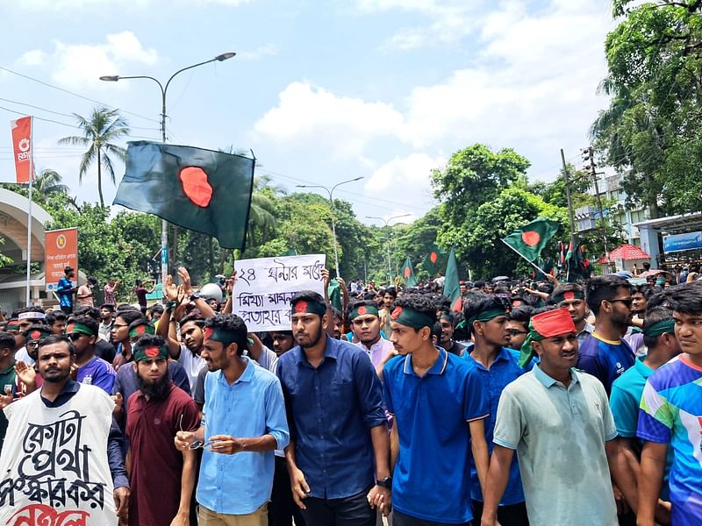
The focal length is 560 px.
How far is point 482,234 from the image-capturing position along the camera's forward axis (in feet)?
103

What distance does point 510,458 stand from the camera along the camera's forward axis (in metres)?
2.79

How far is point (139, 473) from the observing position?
3.61 m

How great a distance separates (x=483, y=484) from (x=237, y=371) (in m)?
1.61

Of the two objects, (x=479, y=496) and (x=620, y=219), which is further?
(x=620, y=219)

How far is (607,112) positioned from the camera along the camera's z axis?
34.8m

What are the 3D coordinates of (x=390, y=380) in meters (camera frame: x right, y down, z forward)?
(0.24, 0.70, 3.37)

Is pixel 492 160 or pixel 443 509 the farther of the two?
pixel 492 160

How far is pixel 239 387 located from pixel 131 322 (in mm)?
2615

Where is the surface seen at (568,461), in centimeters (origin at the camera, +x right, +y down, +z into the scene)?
(105, 96, 271)

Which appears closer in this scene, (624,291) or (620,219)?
(624,291)

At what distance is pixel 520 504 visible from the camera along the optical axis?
3.18m

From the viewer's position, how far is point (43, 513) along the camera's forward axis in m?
3.32

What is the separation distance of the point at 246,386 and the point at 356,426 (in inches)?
28.5

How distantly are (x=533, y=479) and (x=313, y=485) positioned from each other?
50.9 inches

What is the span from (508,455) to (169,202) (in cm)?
421

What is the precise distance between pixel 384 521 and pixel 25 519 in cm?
303

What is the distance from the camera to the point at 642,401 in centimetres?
279

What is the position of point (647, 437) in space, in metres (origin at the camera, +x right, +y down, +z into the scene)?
(1.44, 0.85, 2.73)

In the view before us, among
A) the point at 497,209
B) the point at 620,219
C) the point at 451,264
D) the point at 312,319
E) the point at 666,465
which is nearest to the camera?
the point at 666,465

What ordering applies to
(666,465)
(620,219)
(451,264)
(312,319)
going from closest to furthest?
(666,465)
(312,319)
(451,264)
(620,219)

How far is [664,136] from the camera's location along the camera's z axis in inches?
722

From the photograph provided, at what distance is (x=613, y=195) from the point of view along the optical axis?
57719 mm
